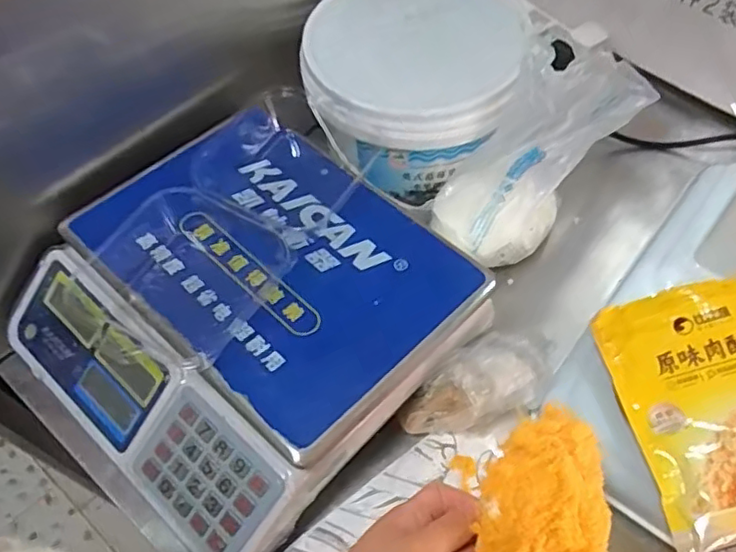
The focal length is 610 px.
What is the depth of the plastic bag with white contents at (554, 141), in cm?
57.6
